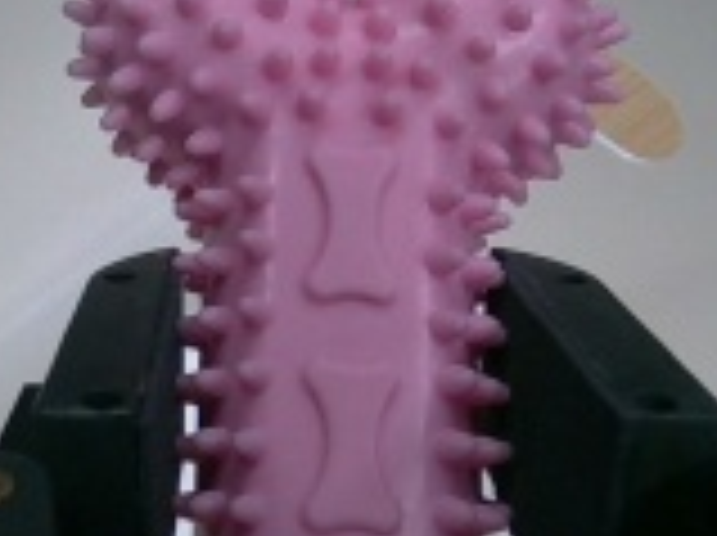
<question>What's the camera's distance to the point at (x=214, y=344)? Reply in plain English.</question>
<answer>Seen from the camera, the point at (x=214, y=344) lies at a depth of 8.5 cm.</answer>
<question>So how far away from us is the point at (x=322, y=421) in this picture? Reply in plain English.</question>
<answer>The point at (x=322, y=421) sits 8.1 cm from the camera.</answer>
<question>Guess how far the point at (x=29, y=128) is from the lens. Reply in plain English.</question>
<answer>The depth of the point at (x=29, y=128) is 25.7 cm.</answer>
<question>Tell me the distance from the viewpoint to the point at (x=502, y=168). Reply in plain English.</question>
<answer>From the lens, the point at (x=502, y=168) is about 9.4 cm away.</answer>
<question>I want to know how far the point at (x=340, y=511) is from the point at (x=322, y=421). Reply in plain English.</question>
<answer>In the real scene, the point at (x=340, y=511) and the point at (x=322, y=421) are separated by 0.7 cm, point to point.</answer>
